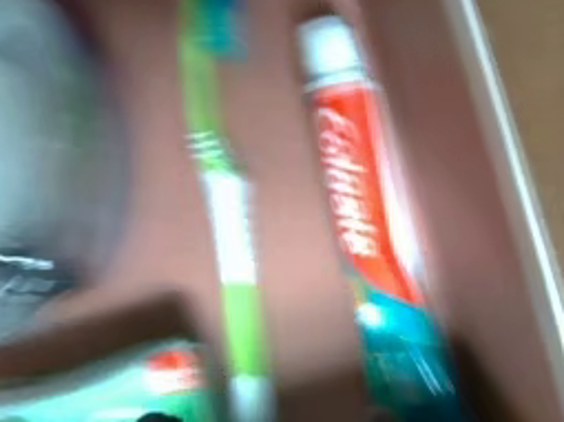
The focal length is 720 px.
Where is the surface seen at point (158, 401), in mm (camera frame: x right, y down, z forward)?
(-39, 60, 226)

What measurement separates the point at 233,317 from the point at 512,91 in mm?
130

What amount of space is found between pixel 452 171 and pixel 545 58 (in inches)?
3.10

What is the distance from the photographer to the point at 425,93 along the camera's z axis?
0.22 metres

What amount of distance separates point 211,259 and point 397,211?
6.8 cm

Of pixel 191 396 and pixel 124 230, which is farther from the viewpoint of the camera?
pixel 124 230

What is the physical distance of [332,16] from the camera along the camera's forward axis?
0.849 feet

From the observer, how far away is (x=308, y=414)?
257mm

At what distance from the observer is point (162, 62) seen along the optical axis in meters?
0.26

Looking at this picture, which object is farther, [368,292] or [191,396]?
[368,292]

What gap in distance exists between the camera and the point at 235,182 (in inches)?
10.16

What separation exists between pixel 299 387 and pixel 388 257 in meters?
0.06

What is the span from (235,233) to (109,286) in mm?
49

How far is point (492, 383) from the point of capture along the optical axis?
0.23 metres

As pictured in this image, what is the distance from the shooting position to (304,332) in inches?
10.15

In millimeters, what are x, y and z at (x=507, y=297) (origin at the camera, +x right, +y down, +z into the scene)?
(62, 24, 201)

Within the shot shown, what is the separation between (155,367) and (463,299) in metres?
0.10

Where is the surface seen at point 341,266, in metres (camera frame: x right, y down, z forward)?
(0.021, 0.020, 0.259)

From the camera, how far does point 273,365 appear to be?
0.26 metres

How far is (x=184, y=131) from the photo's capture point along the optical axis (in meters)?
0.26
